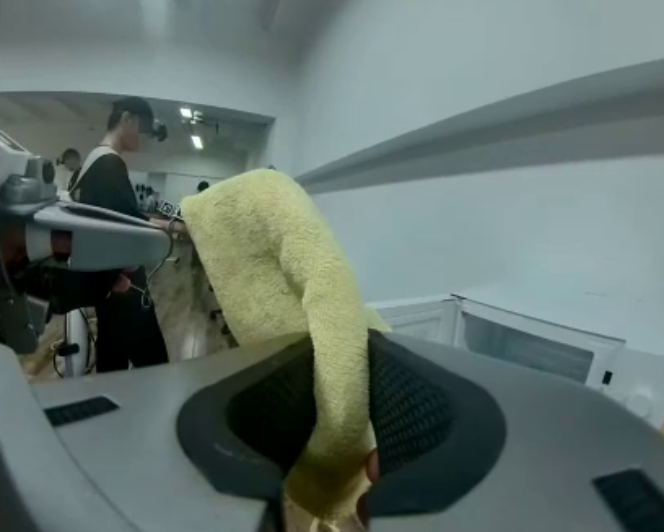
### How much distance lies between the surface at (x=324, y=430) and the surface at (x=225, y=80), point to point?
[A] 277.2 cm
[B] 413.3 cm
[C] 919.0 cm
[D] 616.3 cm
A

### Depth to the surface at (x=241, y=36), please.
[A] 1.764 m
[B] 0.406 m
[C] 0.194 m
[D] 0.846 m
A

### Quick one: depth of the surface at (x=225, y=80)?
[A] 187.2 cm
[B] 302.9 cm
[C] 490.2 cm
A

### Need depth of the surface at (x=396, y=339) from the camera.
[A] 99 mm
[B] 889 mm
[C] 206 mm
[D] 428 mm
A

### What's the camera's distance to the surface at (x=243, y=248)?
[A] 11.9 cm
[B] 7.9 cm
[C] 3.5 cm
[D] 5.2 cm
A

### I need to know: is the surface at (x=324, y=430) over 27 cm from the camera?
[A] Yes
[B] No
B

